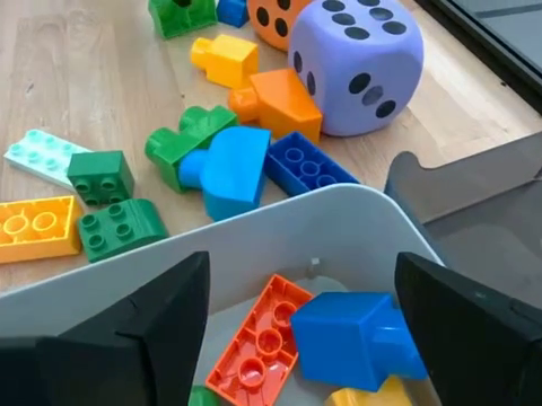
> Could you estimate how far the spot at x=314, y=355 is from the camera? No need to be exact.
16 centimeters.
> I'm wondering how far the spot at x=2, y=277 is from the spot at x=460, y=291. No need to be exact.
25 centimeters.
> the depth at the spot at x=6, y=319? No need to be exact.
14 centimeters.
